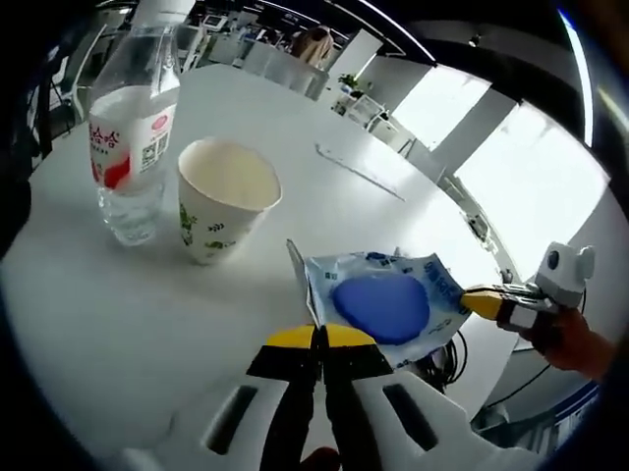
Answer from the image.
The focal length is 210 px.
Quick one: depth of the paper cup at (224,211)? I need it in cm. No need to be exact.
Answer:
10 cm
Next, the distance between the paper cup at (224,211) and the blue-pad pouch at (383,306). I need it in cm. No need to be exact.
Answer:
15 cm
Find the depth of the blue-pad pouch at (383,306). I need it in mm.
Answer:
176 mm
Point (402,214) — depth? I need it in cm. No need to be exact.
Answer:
47 cm
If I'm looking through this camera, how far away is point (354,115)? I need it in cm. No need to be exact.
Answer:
288 cm
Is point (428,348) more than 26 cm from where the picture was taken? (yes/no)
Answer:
no
